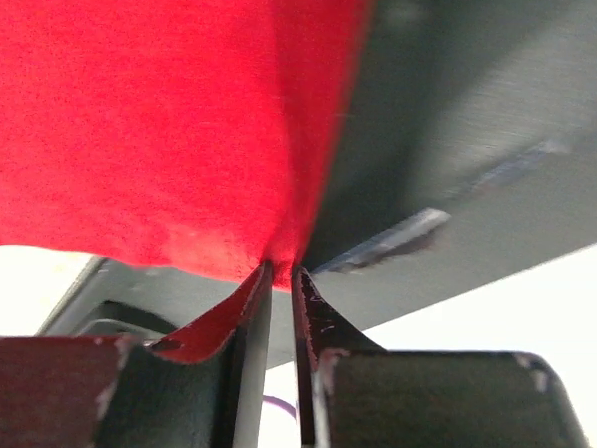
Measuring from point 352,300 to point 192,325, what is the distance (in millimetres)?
96

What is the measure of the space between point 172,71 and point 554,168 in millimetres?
99

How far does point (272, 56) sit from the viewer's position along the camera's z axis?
83mm

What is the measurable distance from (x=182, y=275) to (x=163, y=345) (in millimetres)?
97

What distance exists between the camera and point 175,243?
5.68 inches

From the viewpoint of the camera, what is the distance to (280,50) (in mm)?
82

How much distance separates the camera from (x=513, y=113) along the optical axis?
0.090 metres

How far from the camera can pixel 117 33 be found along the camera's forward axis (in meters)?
0.081

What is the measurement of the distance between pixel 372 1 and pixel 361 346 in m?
0.065

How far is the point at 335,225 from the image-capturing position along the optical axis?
0.129 meters

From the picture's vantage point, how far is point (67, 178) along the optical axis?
0.392 ft

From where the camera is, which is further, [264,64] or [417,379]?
[264,64]

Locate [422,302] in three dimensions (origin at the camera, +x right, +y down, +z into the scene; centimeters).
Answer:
(5.4, 3.4, 17.0)

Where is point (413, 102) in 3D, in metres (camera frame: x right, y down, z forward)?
(0.026, -0.028, 0.089)

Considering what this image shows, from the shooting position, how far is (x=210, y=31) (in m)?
0.080

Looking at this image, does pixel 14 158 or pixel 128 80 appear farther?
pixel 14 158

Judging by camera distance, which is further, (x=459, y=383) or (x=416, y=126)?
(x=416, y=126)
